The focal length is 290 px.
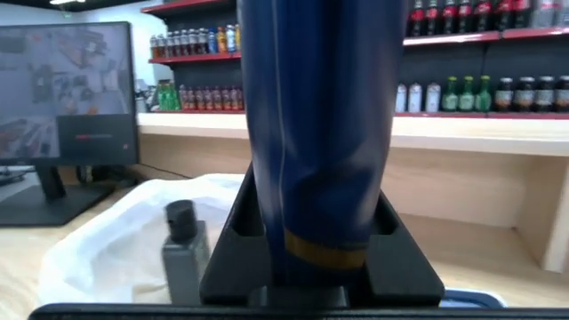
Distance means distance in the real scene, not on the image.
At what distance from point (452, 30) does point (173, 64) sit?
1.852 m

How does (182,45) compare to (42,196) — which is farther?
(182,45)

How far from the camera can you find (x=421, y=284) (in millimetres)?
66

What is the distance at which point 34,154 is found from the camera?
57.8cm

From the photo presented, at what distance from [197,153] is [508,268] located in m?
0.585

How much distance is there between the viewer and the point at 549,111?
1.494m

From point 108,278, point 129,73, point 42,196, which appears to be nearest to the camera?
point 108,278

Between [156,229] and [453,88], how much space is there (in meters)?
1.739

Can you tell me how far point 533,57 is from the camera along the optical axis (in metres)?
1.586

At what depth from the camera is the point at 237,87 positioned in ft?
7.160

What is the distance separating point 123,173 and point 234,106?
1.391 meters

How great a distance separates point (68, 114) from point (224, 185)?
395mm

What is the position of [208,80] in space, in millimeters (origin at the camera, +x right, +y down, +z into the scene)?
(-587, -623, 2222)

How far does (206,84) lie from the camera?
2.233m

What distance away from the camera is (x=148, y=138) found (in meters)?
0.683

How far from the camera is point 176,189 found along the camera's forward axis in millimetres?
376

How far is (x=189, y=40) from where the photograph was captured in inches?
80.55

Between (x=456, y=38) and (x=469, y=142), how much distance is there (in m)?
1.561

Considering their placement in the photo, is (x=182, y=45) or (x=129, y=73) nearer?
(x=129, y=73)

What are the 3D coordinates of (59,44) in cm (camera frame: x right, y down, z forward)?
(-43.7, -22.9, 55.7)

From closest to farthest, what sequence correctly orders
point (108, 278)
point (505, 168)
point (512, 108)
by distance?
point (108, 278)
point (505, 168)
point (512, 108)

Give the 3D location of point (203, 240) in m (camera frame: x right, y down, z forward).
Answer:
(-0.093, 0.090, 0.331)

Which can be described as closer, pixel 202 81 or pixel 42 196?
pixel 42 196
